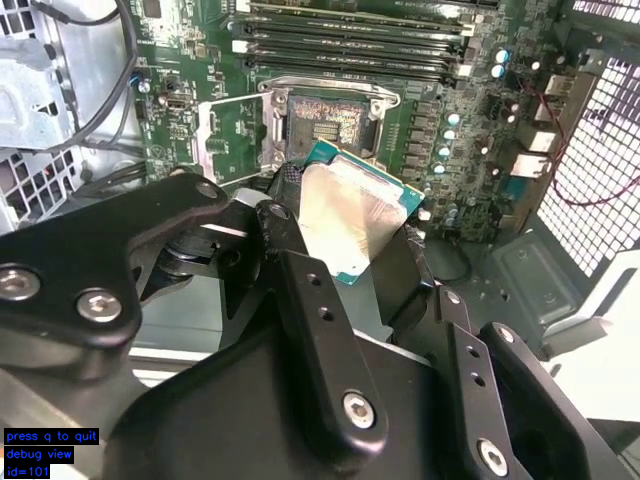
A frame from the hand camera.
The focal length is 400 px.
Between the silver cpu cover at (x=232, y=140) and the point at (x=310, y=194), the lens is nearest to the point at (x=310, y=194).
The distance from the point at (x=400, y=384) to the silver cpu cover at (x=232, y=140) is 26.5 cm.
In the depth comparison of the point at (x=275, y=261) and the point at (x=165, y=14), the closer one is the point at (x=275, y=261).
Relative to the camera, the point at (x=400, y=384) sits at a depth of 7.9 cm.
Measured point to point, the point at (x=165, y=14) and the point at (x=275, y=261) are 24.4 cm apart.
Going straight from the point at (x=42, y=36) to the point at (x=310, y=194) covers 26.6 cm.
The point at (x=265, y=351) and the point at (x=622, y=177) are 23.6 cm apart.
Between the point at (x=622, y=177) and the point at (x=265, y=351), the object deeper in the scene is the point at (x=622, y=177).
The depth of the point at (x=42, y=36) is 27.6 cm.
